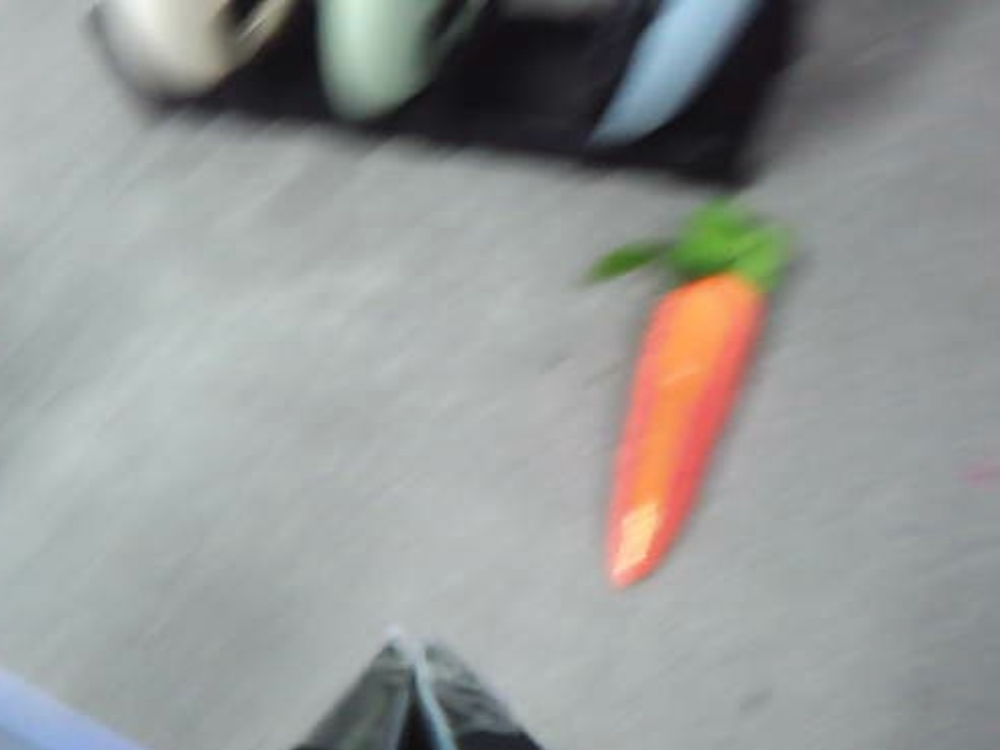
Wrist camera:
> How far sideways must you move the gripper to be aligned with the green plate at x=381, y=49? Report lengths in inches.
0.6 in to the left.
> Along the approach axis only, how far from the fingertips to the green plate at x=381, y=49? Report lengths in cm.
40.0 cm ahead.
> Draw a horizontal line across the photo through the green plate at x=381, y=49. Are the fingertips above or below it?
The fingertips appear below the green plate at x=381, y=49 in the photo.
